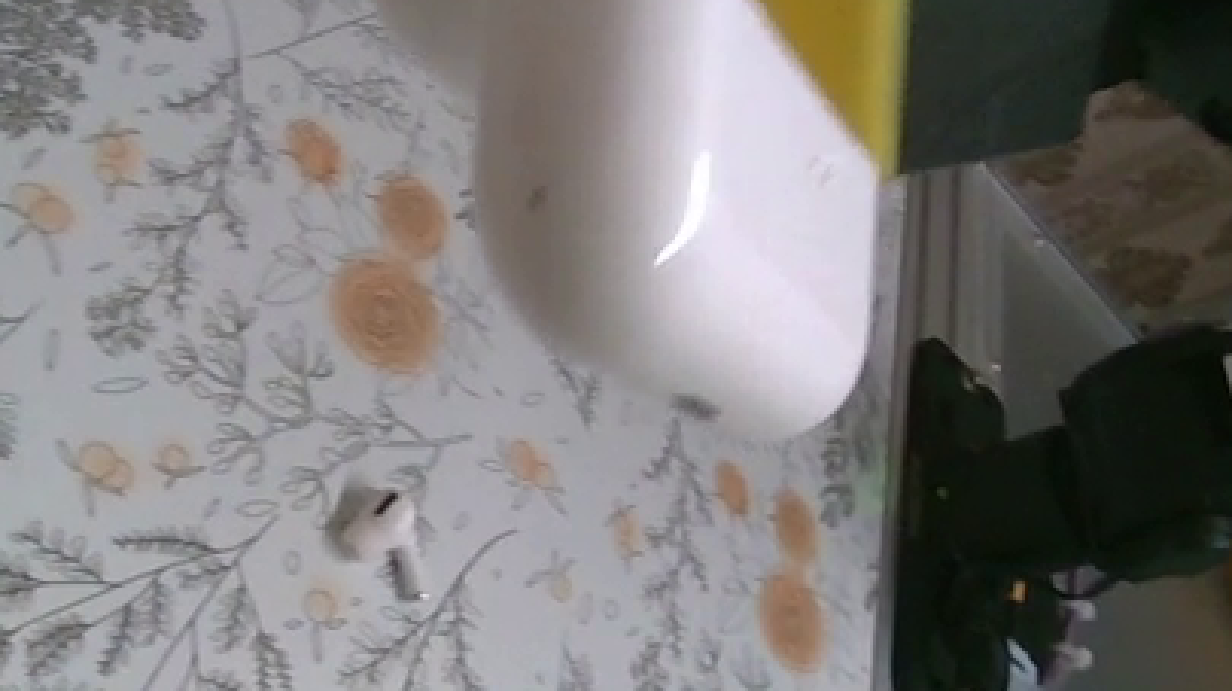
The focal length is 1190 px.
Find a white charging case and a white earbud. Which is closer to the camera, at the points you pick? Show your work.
White charging case: pixel (673, 187), depth ~ 8.8 cm
White earbud: pixel (381, 531), depth ~ 33.2 cm
Comparison: 8.8 < 33.2
Closer to the camera: white charging case
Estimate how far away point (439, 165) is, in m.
0.410
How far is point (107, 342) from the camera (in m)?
0.302
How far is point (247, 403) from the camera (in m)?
0.325
